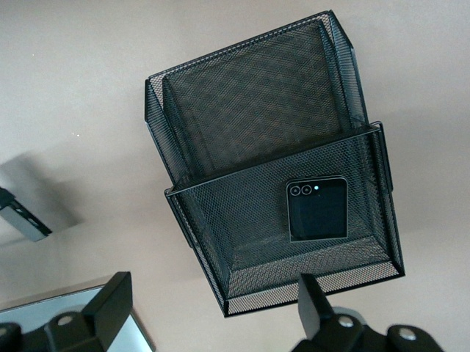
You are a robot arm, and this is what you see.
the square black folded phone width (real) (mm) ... 70
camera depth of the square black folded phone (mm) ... 341
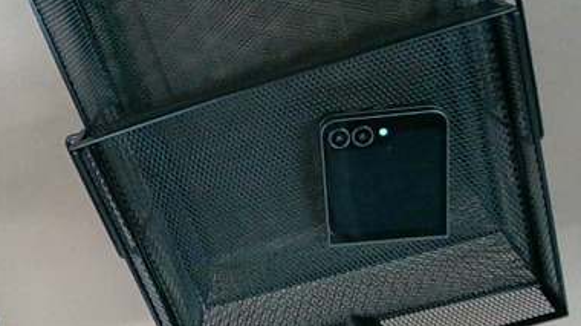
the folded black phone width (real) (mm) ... 70
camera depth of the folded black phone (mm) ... 340
